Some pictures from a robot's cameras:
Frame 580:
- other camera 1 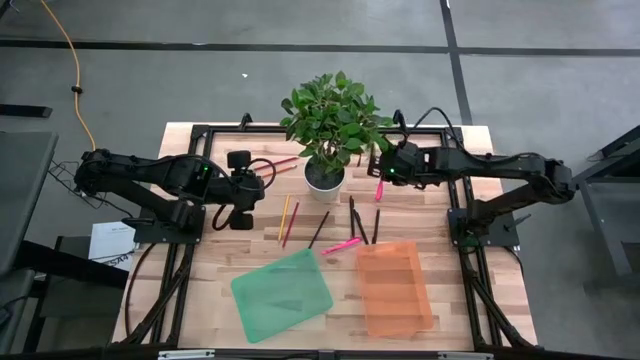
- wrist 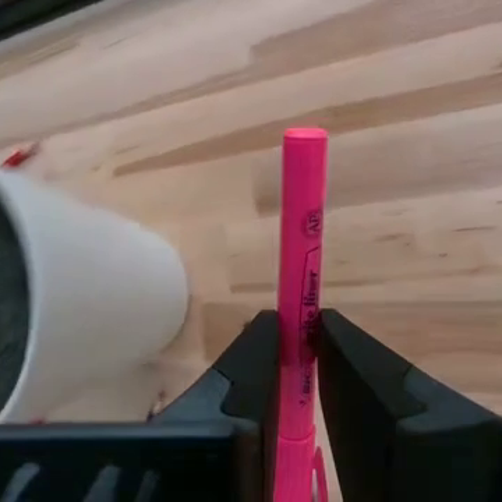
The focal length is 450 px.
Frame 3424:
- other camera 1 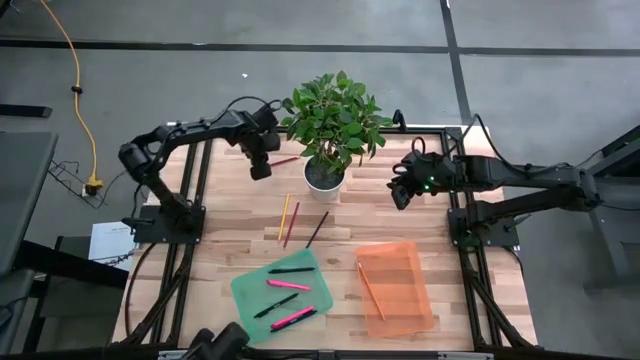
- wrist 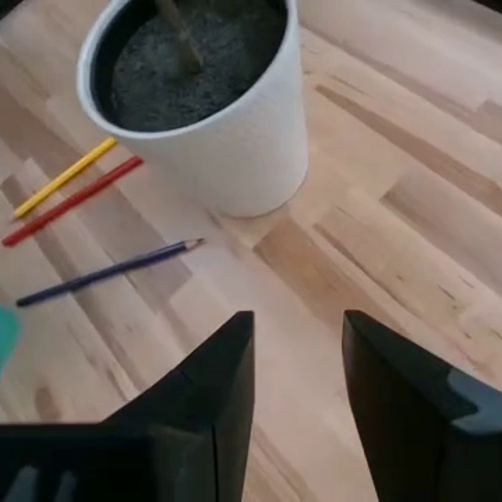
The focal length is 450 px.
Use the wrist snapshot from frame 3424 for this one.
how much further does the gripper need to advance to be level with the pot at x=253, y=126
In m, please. about 0.153m
